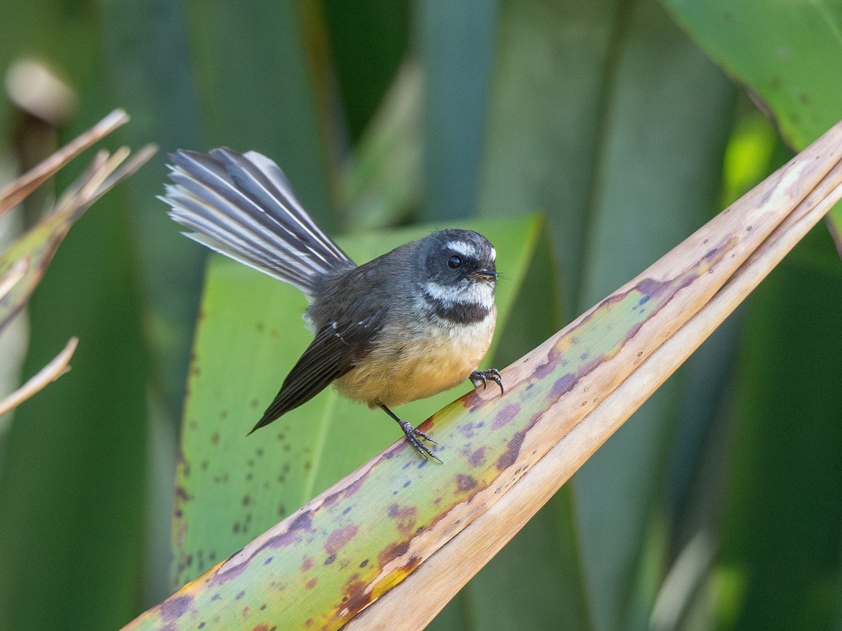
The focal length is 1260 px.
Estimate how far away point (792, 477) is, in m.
0.41
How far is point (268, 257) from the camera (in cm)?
43.3
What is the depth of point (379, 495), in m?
0.28
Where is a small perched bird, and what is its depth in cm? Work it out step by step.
Position in the image: (349, 302)
Edge pixels: (170, 168), (501, 390)
Apparent span = √((501 − 170)² + (390 − 168)²) = 399 px
Physical span ≈ 13.0 cm
Depth = focal length × physical span ÷ apparent span = 1260 × 13.0 ÷ 399 = 41.1 cm
